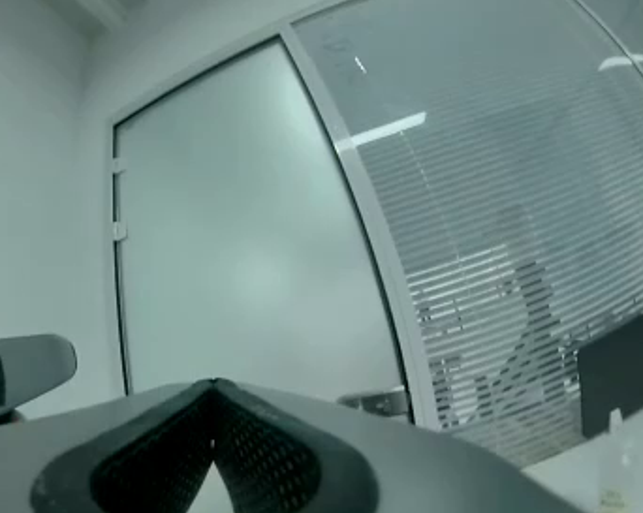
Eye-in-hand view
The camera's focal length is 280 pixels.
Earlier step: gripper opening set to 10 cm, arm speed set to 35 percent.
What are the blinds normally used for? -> They are normally used to control light and give privacy.
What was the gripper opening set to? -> The gripper opening was set to 10 cm.
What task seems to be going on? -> The gripper seems to be approaching a closed door, perhaps to open it.
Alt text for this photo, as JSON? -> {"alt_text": "Wrist camera view of a frosted door beside a glass panel with blinds, with gripper fingers in the foreground"}
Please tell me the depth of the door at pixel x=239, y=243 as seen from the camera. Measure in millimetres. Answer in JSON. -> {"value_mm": 850}
